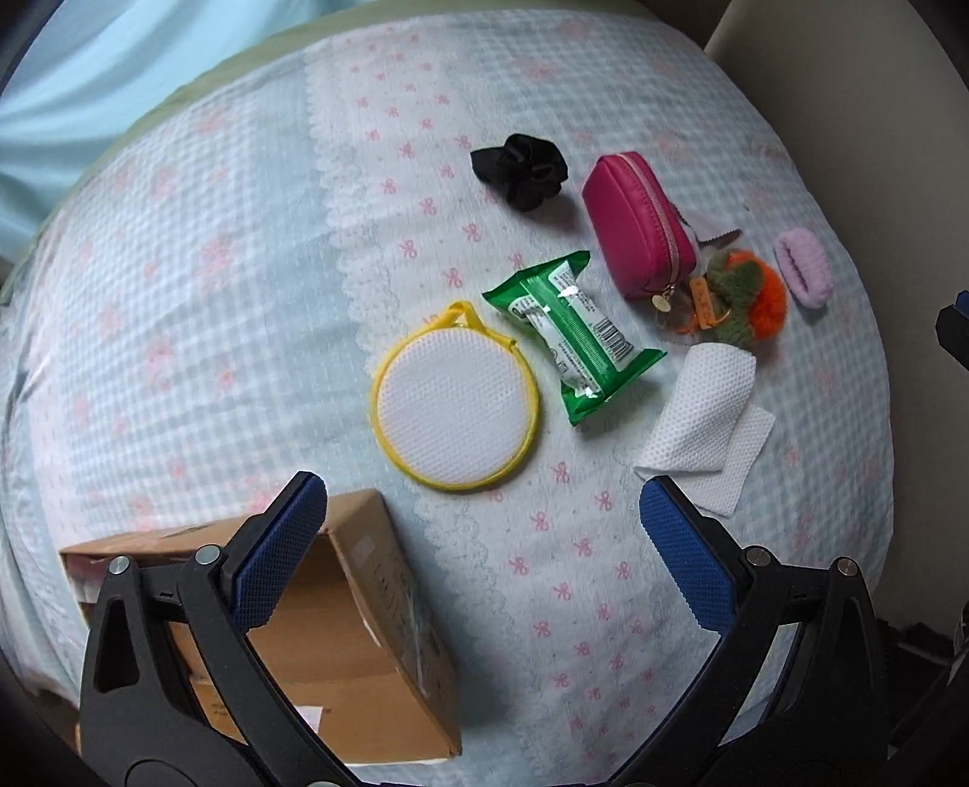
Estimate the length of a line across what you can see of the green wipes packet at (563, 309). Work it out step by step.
Real span ≈ 9.8 cm
Edge pixels: (533, 265), (618, 388)
Apparent span = √((618 − 533)² + (388 − 265)²) = 150 px
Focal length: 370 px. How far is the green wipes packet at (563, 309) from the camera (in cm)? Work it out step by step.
Depth = focal length × real span / apparent span = 370 × 9.8 / 150 = 24.2 cm
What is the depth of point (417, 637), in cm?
18.6
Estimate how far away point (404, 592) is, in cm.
20.4
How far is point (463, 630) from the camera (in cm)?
23.2
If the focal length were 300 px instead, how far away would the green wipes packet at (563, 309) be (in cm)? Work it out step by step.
Depth = focal length × real span / apparent span = 300 × 9.8 / 150 = 19.6 cm
